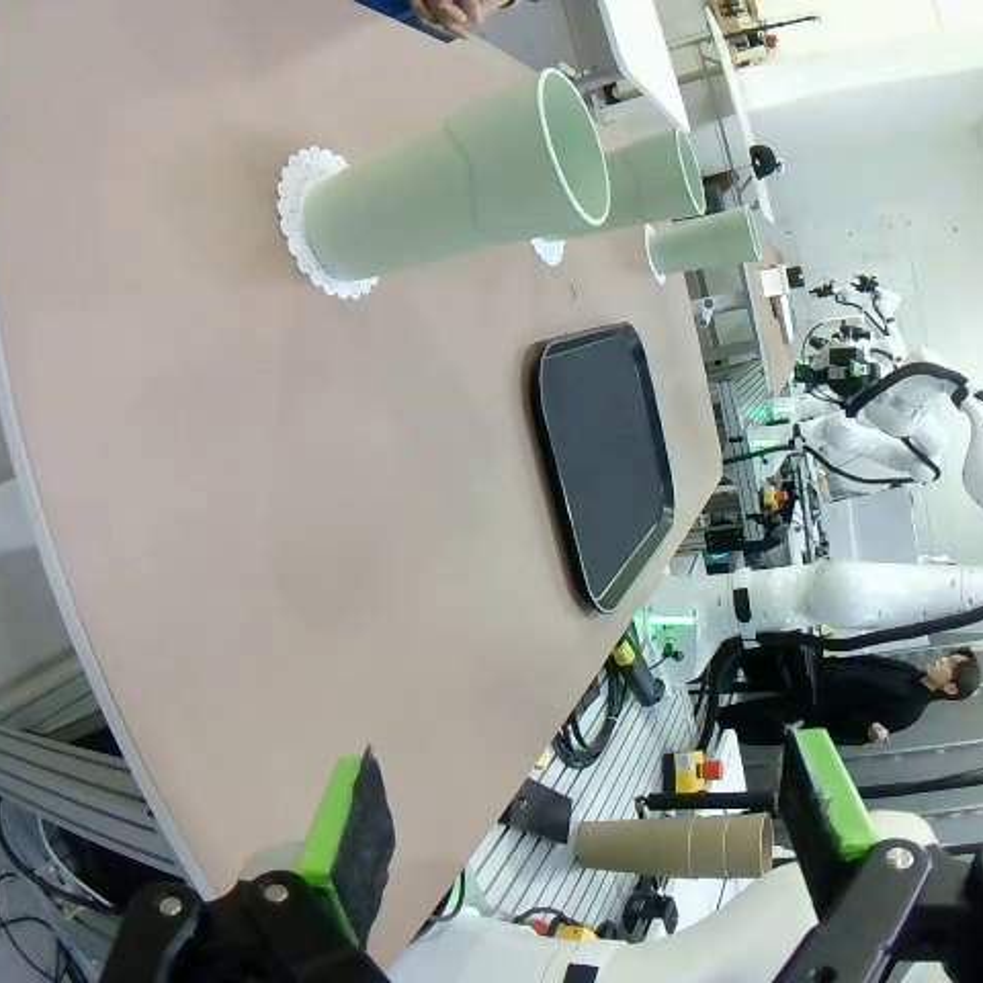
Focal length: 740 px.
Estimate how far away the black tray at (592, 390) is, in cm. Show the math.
True span ≈ 26.3 cm
Edges: (579, 335), (633, 581)
Span in the image = sqrt((633 - 579)^2 + (581 - 335)^2) = 252 px
Distance = focal length * true span / span in the image = 740 * 26.3 / 252 = 77.2 cm
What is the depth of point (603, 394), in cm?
79.1
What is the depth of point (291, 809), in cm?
32.1
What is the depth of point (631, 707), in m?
1.16
